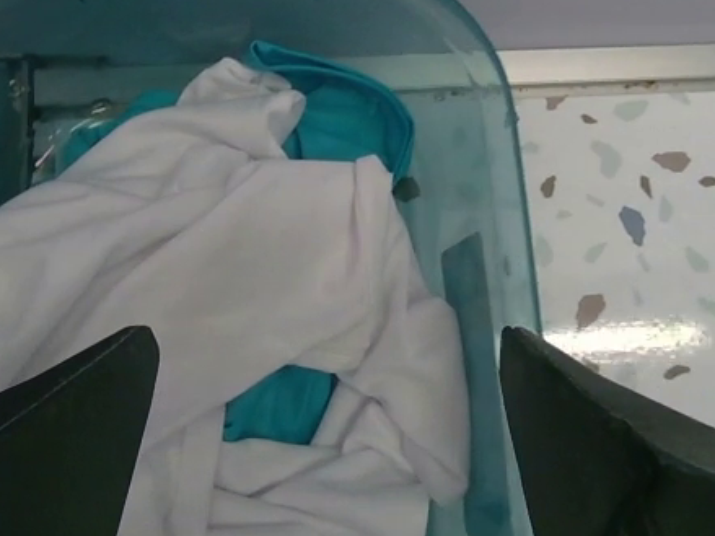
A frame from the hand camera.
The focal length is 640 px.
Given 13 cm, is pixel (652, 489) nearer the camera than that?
yes
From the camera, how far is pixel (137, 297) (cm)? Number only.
24.0
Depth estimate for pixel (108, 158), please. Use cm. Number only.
26.6
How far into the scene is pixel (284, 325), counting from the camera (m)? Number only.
0.256
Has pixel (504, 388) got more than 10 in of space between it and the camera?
no
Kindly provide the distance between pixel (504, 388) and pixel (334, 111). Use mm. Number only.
197
